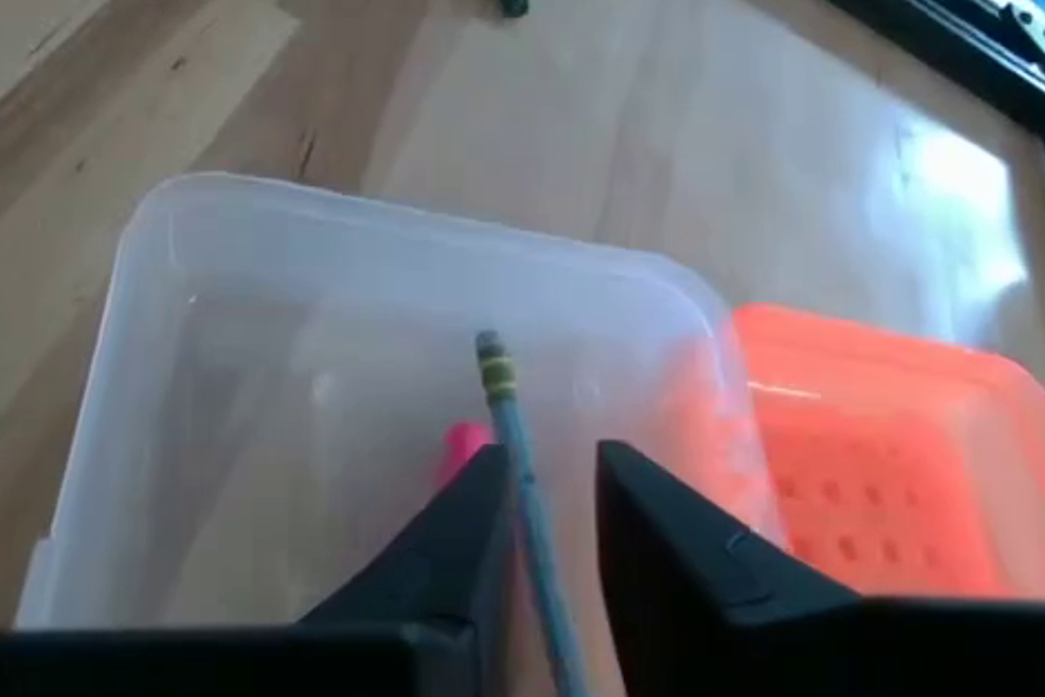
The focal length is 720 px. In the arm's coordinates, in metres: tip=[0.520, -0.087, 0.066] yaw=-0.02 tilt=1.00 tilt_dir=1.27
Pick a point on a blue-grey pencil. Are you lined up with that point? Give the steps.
Blue-grey pencil: at (493, 358)
Where the gripper would land if lowered straight down: (419, 574)
Offset right in the picture: about 0.015 m
Offset up in the picture: about 0.054 m
Picture right, in the arm's axes = (cos(yaw), sin(yaw)) = (cos(-0.02), sin(-0.02)) = (1.000, -0.020)
Picture up, in the arm's axes = (-sin(yaw), cos(yaw)) = (0.020, 1.000)
Move = offset right * picture right + offset up * picture up = 0.015 * (1.000, -0.020) + 0.054 * (0.020, 1.000) = (0.016, 0.054) m
Target = tip + move = (0.520, -0.087) + (0.016, 0.054) = (0.536, -0.033) m
Length of the move = sqrt(0.016^2 + 0.054^2) = 0.056 m
Lined up (within 0.02 m)? 0.056 >= 0.02, so no
